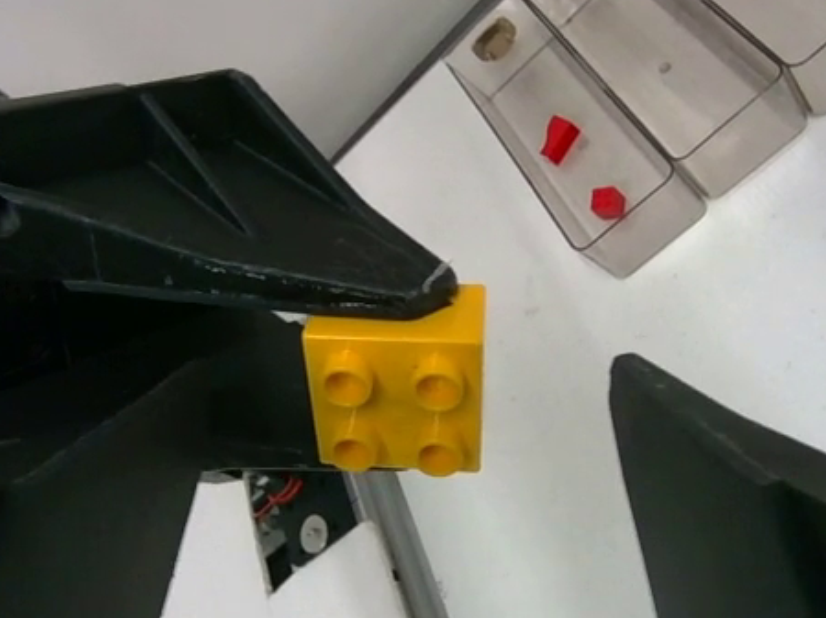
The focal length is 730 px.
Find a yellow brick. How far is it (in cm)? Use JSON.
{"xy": [395, 380], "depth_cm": 12.8}
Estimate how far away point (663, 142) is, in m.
0.503
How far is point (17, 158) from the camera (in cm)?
14.0
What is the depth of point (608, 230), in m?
0.498
